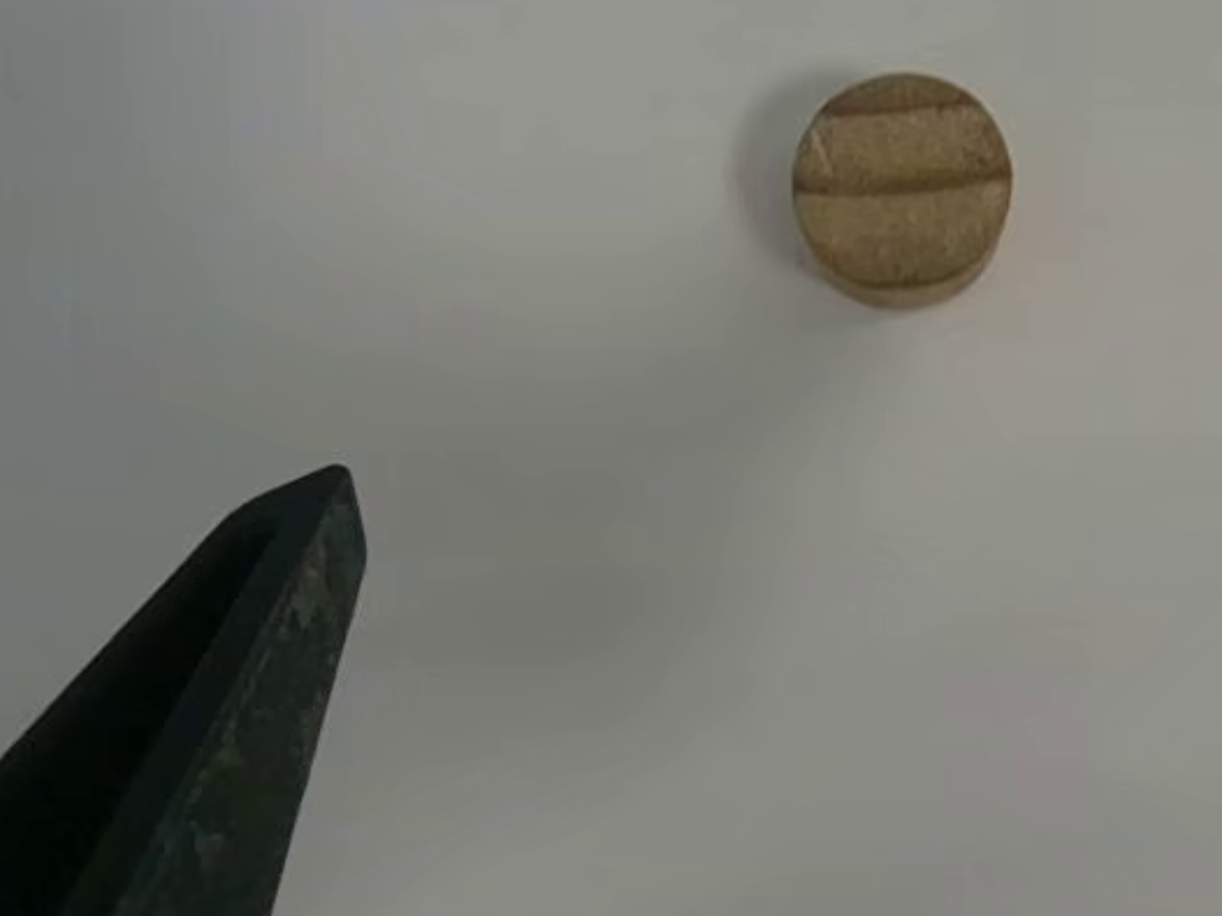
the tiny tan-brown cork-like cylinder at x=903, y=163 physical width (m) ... 0.032
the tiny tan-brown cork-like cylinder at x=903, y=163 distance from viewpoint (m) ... 0.219
